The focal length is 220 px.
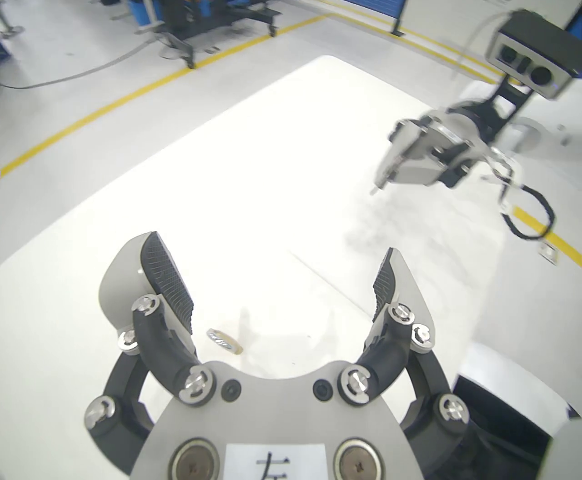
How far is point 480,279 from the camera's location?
1.114ft

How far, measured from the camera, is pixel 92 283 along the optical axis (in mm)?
290

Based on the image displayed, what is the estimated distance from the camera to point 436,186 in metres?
0.41

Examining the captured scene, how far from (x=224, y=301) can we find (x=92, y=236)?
0.23 m

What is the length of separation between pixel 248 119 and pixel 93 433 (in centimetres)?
50.2

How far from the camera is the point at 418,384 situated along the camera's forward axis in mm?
77

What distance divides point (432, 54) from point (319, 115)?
2.76 metres

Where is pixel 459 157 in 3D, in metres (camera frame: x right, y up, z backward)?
(0.167, 0.078, -0.197)

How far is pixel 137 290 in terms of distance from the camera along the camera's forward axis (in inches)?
3.18

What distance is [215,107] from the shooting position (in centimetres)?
162.3

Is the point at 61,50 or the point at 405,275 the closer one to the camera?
the point at 405,275

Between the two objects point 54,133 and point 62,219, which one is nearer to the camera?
point 62,219

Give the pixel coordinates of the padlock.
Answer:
(373, 190)

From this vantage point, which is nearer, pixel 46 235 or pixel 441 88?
pixel 46 235

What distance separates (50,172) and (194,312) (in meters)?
1.79

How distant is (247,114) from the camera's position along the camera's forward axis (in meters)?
0.46

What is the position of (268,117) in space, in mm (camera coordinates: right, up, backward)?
(-31, 264, -460)

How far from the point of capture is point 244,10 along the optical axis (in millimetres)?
2073
